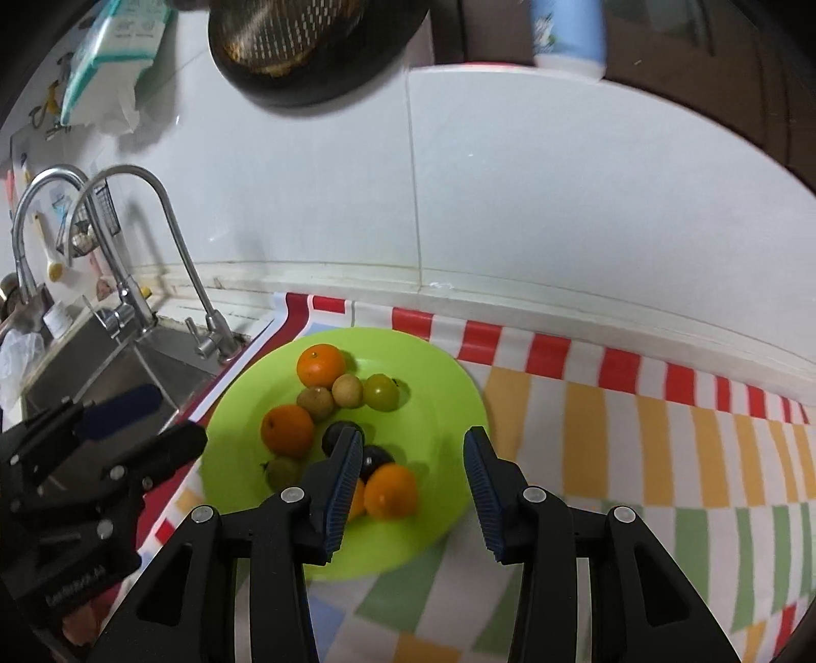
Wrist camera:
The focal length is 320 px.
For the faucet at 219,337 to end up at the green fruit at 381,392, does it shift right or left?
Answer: right
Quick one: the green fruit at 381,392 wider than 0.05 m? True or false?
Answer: false
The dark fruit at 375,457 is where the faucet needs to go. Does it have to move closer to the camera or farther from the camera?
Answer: closer
